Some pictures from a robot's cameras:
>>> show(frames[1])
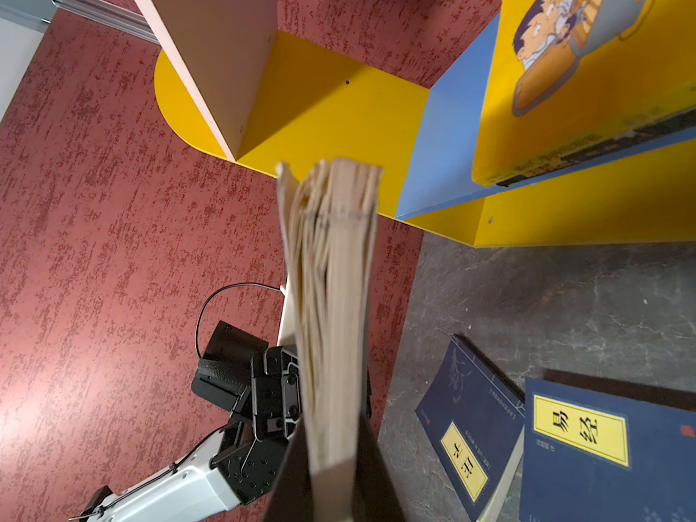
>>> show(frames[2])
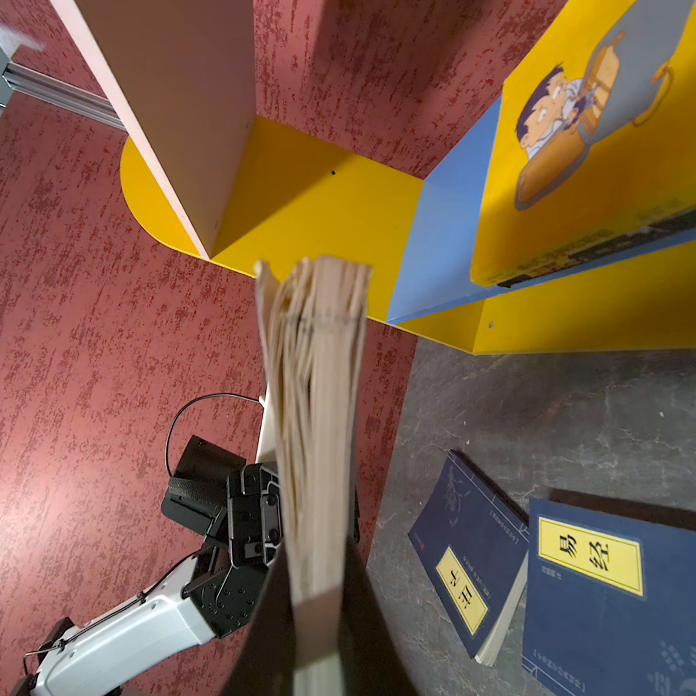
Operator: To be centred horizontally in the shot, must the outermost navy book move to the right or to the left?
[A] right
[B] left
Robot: B
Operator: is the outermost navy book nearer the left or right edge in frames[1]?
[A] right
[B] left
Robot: A
